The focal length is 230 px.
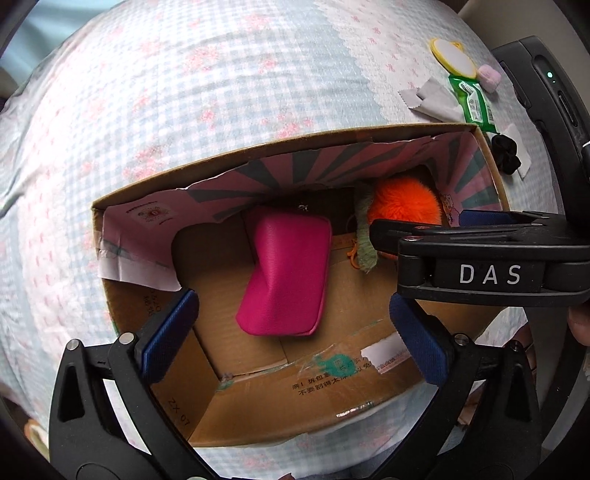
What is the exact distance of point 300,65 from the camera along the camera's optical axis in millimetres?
234

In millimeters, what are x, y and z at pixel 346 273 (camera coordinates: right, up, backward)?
(49, -46, -214)

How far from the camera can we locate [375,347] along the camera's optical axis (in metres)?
0.16

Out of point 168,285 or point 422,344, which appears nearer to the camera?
point 422,344

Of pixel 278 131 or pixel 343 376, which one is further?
pixel 278 131

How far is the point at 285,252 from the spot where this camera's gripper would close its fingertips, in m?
0.04

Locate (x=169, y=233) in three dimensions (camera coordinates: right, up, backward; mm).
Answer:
(-110, -7, -177)

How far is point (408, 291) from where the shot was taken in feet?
0.22

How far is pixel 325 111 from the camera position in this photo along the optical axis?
0.23m

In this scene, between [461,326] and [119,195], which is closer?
[119,195]

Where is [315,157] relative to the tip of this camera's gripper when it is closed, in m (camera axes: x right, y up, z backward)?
(0.013, 0.078, -0.011)

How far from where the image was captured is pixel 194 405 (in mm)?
119

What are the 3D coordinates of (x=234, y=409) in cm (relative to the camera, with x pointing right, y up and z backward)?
(-4.6, -14.0, -12.7)

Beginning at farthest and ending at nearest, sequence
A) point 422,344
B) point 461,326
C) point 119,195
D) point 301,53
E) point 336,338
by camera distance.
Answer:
point 301,53 → point 336,338 → point 461,326 → point 119,195 → point 422,344

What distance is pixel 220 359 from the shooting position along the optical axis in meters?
0.18

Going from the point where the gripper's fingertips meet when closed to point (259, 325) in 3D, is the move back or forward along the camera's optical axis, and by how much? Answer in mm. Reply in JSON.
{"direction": "forward", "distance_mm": 21}

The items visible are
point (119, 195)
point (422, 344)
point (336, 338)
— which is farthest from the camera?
point (336, 338)

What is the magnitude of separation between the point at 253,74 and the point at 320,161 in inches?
6.71

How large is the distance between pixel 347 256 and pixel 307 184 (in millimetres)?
81

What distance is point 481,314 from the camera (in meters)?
0.13

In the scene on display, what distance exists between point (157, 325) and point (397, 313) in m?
0.11

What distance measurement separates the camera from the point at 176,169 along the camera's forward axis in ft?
0.36

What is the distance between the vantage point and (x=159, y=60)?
210 mm

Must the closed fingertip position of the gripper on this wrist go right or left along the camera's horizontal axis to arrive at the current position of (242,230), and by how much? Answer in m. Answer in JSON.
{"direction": "left", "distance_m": 0.047}

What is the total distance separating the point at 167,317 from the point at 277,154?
103 millimetres

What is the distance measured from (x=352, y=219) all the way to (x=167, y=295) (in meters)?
0.18

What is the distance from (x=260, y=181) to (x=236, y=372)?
0.592ft
